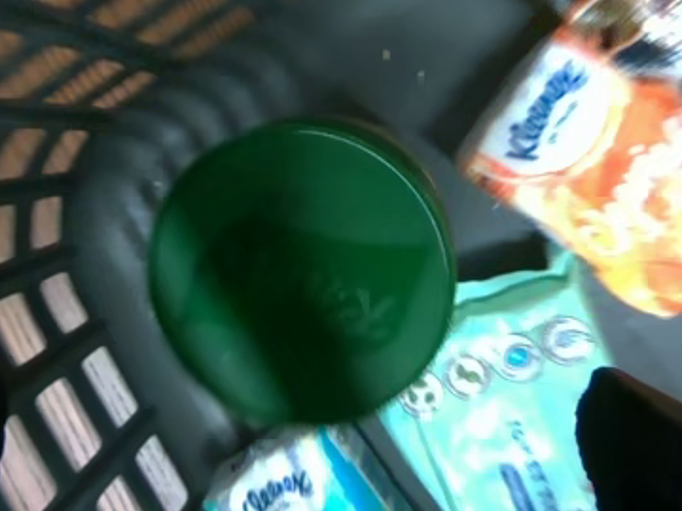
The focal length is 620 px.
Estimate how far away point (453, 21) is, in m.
0.190
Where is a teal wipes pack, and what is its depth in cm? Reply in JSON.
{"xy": [480, 422], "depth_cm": 18.6}
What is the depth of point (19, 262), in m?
0.190
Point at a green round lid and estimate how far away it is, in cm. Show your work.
Position in the image: (304, 275)
Opposite edges: (150, 272), (453, 272)
Size in the image = 453 - 150 = 303 px
Real size ≈ 6.3 cm
Depth = focal length · real size / size in the image = 620 · 6.3 / 303 = 12.9 cm
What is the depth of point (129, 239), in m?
0.226
